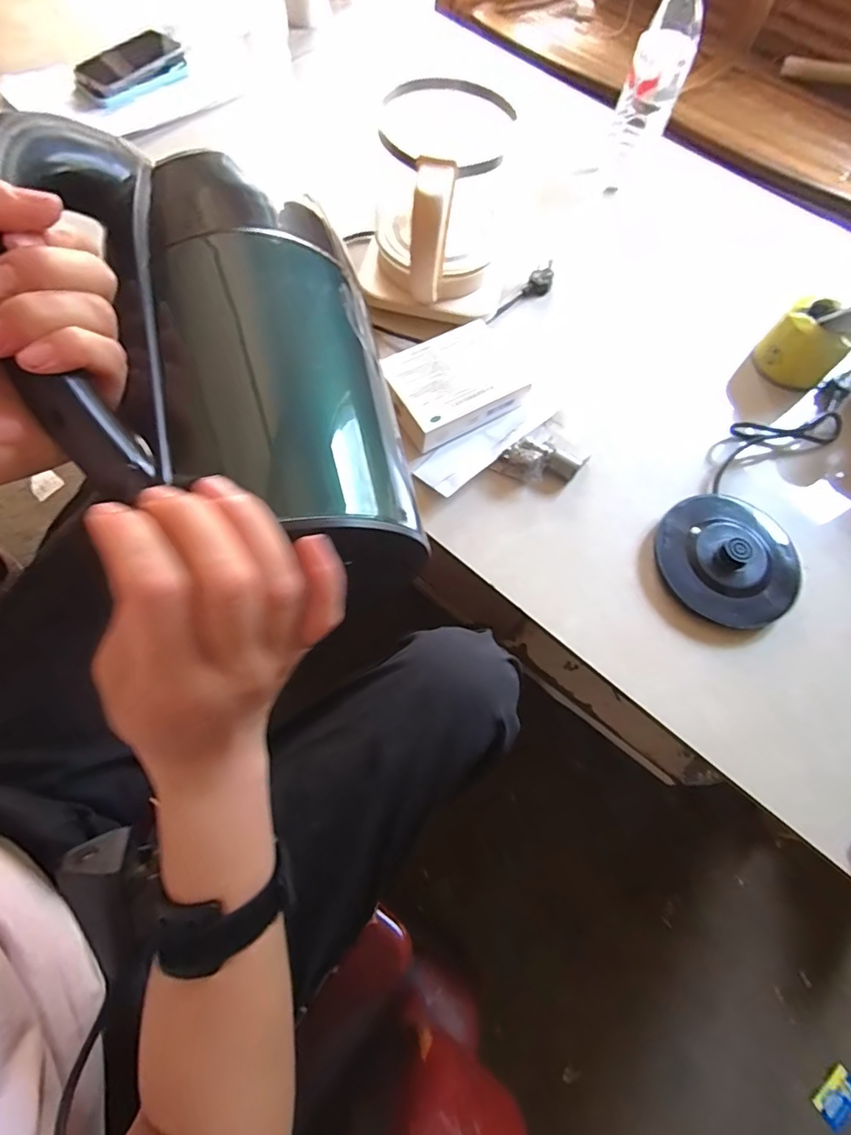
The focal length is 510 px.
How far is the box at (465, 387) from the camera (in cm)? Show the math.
Opposite edges: (401, 426), (525, 364)
Real size: about 15.4 cm
Size in pixels = sqrt((525 - 401)^2 + (426 - 364)^2) = 139 px
Depth = focal length * real size / size in pixels = 510 * 15.4 / 139 = 56.5 cm
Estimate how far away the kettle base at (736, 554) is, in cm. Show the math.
Opposite edges: (653, 560), (800, 560)
Real size: about 14.6 cm
Size in pixels = 800 - 653 = 147 px
Depth = focal length * real size / size in pixels = 510 * 14.6 / 147 = 50.7 cm
